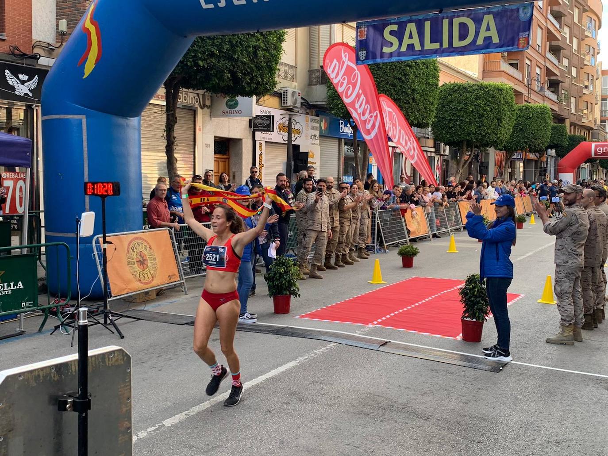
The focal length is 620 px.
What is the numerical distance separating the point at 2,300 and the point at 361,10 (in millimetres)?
5594

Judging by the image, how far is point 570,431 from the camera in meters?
4.77

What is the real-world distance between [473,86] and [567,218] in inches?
1083

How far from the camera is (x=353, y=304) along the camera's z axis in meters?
9.41

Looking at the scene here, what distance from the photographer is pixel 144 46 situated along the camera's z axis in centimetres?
858

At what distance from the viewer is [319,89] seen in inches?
1010

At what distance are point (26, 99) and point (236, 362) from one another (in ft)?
37.8

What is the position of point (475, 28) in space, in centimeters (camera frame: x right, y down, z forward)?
(211, -244, 754)

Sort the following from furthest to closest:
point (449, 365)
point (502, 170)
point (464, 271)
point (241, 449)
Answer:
1. point (502, 170)
2. point (464, 271)
3. point (449, 365)
4. point (241, 449)

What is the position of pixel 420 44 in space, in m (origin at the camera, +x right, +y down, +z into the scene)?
(1.51, -2.38, 7.99)

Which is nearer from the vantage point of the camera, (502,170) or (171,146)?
(171,146)

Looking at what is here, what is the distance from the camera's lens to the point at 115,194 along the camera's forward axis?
302 inches

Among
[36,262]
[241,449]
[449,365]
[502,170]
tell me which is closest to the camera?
[241,449]

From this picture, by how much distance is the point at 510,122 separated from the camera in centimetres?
3475

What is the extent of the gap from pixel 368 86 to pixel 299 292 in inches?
286

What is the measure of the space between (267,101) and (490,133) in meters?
14.8

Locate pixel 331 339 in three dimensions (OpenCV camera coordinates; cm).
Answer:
(33, 131, 725)

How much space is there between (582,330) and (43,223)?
37.1 ft

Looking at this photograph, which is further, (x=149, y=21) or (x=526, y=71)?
(x=526, y=71)

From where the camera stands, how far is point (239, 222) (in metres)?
5.56

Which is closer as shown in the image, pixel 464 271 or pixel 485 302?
pixel 485 302

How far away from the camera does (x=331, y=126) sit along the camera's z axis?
92.0 feet

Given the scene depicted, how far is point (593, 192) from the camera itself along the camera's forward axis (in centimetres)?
801
